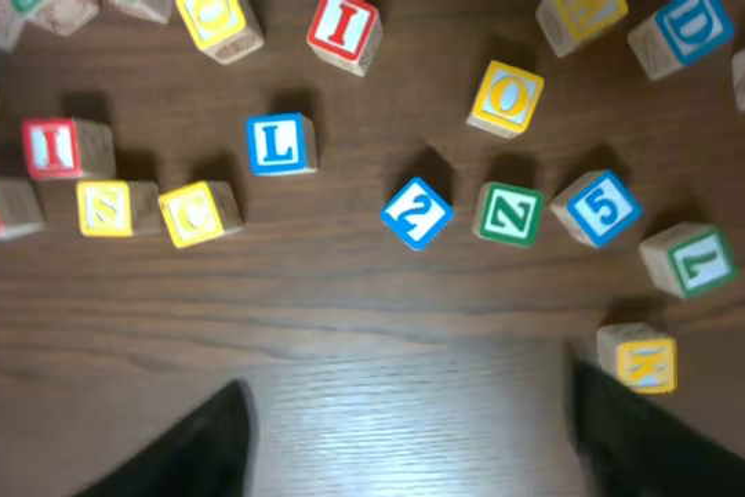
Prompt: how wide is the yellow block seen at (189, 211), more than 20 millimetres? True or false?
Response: true

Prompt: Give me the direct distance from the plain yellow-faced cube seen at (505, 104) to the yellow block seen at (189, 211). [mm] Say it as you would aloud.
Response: one hundred seventy-nine millimetres

